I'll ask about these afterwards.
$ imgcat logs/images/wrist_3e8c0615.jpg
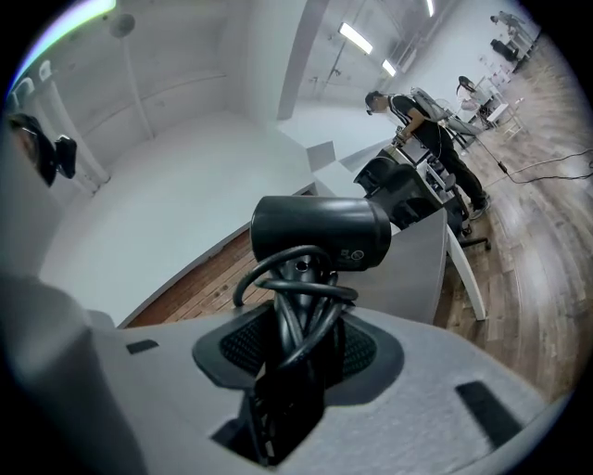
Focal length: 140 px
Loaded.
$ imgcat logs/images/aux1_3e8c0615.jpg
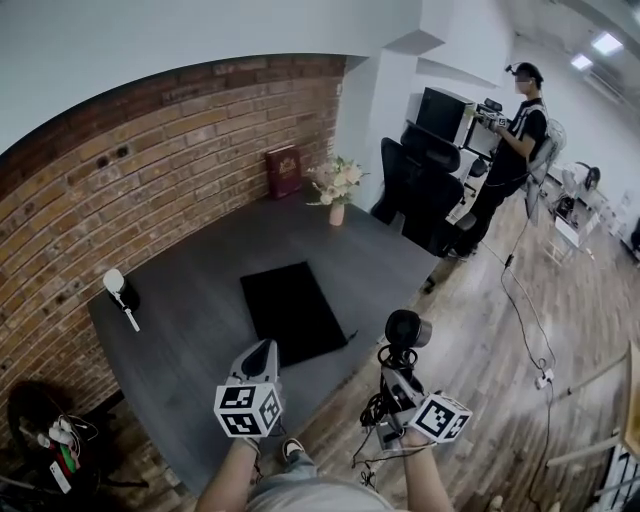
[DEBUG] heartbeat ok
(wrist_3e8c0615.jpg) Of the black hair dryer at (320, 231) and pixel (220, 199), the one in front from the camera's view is the black hair dryer at (320, 231).
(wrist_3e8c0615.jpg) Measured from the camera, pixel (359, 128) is 2.002 m away.
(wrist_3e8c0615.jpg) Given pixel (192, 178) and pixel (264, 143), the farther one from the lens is pixel (264, 143).
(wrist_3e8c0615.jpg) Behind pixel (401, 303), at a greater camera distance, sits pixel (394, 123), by 2.705 m.
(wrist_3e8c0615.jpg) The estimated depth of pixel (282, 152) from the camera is 1.239 m.
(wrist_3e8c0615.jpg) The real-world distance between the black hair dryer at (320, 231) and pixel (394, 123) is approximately 5.174 m.
